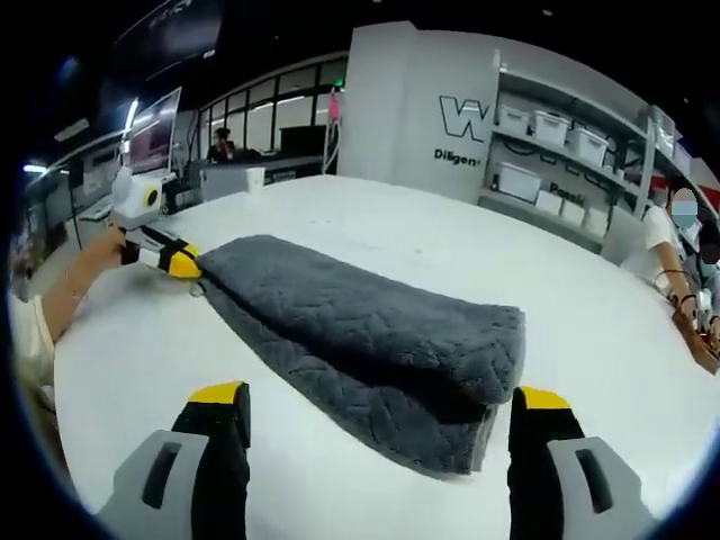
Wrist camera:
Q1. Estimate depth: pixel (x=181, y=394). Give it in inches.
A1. 5.5 in from the camera.

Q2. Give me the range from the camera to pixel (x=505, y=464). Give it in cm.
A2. 11.9 cm.

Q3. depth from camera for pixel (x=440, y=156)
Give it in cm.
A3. It's 216.9 cm away.

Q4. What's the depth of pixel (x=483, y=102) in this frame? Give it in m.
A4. 1.688 m, roughly.

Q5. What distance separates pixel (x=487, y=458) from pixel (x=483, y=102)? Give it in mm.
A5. It comes to 2668 mm.

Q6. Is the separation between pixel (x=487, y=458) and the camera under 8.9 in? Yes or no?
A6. Yes.

